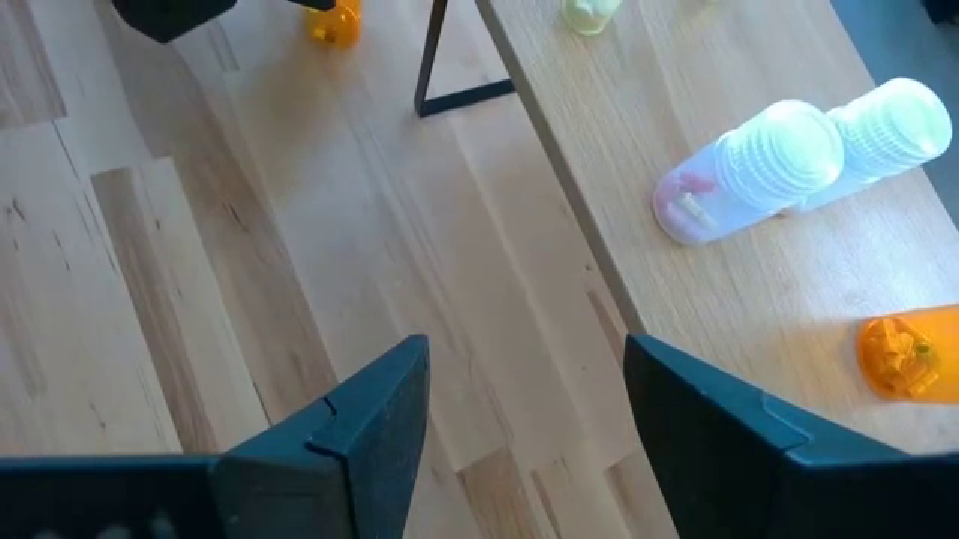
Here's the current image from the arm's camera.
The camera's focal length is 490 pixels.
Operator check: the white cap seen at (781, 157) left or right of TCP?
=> right
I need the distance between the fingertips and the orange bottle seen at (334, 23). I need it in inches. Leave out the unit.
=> 12.4
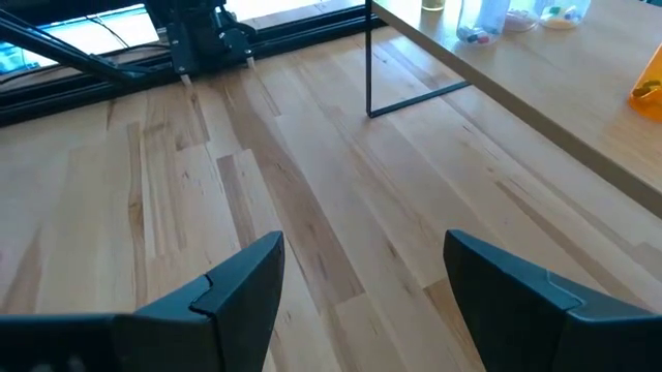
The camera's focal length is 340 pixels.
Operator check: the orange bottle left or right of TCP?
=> right
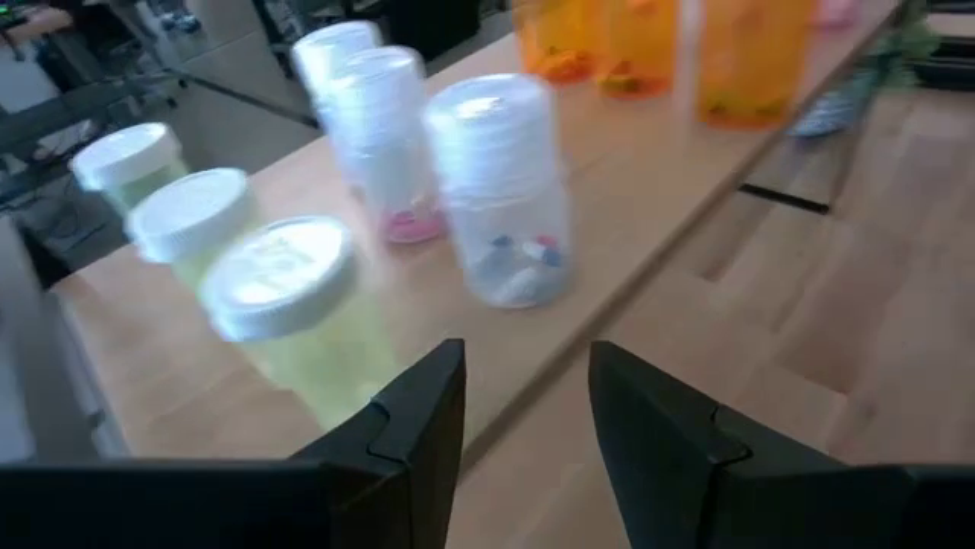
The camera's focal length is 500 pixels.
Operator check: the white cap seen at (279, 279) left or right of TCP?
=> left
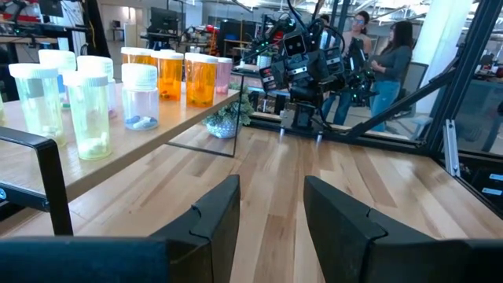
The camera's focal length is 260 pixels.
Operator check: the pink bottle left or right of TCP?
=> left
